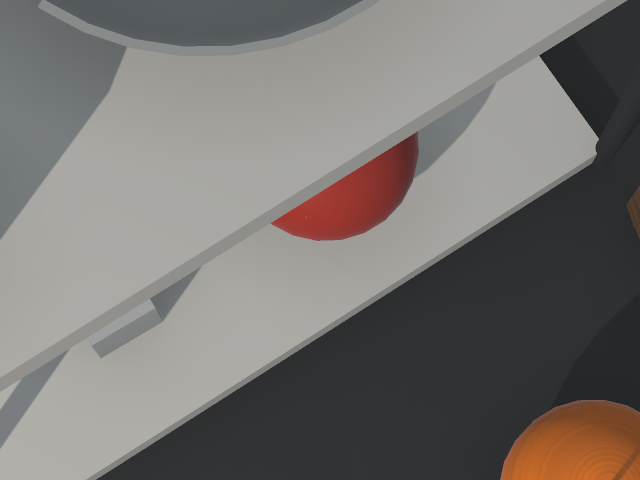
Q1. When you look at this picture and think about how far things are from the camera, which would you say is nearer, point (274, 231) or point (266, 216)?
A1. It looks like point (266, 216) is nearer.

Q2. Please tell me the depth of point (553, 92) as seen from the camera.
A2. Estimated at 771 millimetres.

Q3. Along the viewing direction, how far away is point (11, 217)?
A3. 497 millimetres from the camera.

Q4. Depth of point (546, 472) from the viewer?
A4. 676 millimetres from the camera.

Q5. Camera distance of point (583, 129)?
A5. Point (583, 129) sits about 767 millimetres away.

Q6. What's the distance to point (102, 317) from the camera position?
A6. 494 millimetres or so.

